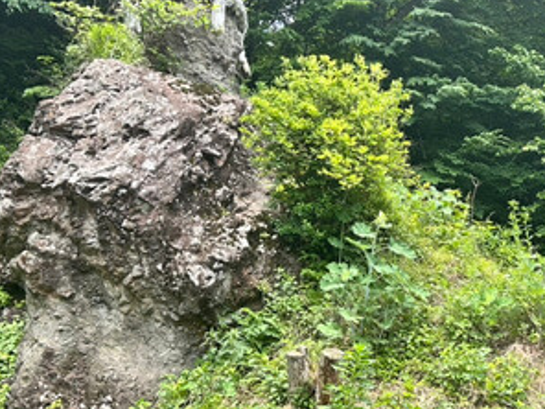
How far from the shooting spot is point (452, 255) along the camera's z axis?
239 inches

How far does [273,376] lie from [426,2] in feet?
31.2

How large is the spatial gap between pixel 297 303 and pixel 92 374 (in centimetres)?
195

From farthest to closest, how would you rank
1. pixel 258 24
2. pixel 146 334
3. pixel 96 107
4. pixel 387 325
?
1. pixel 258 24
2. pixel 96 107
3. pixel 146 334
4. pixel 387 325

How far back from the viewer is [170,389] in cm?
518

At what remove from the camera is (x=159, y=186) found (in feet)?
20.9

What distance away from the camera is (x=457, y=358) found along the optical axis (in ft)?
14.1

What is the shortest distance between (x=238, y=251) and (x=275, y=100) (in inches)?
65.3

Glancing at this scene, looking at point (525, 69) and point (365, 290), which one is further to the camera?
point (525, 69)

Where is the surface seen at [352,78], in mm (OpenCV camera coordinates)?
(930, -1374, 6468)

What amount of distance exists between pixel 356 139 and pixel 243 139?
157 centimetres

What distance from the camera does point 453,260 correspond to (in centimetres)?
594

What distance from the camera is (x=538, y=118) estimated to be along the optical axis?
1078cm

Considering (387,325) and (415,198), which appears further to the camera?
(415,198)

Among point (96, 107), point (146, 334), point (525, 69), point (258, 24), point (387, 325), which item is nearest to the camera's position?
point (387, 325)

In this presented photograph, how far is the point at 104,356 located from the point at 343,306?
7.45ft

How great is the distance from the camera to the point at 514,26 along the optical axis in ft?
41.1

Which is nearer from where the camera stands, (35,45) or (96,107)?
(96,107)

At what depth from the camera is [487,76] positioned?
1166 cm

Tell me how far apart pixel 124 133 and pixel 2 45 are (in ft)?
32.5

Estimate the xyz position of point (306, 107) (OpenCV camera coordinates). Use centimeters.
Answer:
(40, -96, 603)

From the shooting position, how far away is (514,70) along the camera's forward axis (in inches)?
438

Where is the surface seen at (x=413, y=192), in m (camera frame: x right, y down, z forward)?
(1.93, -0.16, 7.61)
